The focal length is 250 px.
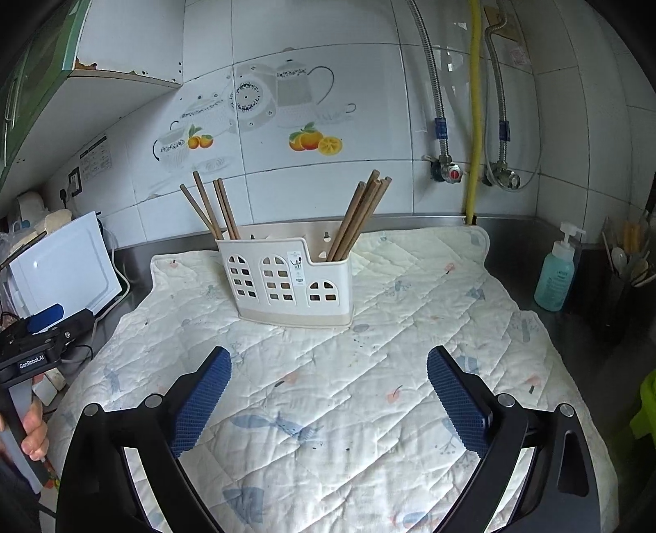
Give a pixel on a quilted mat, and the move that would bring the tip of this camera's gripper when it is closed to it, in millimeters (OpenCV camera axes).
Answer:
(349, 410), offset (22, 104, 114)

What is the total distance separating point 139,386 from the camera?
271mm

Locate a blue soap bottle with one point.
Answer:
[558, 275]

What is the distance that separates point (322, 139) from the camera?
1.396 ft

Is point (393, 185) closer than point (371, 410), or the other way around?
point (371, 410)

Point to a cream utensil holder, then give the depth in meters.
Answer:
(287, 283), 0.349 meters

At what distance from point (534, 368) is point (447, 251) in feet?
0.98

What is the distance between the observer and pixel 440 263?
0.48 m

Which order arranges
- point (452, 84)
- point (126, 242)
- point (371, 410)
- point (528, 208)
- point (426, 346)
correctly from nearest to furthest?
point (371, 410) → point (426, 346) → point (452, 84) → point (528, 208) → point (126, 242)

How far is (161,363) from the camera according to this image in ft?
1.04

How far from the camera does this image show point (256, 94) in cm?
38.2

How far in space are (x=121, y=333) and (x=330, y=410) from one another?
0.44 metres

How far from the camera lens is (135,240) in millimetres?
551

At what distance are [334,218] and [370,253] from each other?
0.10 metres

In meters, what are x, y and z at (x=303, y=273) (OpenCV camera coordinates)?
(-0.031, -0.007, 0.336)

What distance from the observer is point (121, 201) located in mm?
495

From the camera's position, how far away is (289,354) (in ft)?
1.08

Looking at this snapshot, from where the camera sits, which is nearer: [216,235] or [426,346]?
[426,346]

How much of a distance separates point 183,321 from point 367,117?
1.674 feet

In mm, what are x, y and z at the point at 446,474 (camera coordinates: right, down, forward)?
(108, 176, 158)
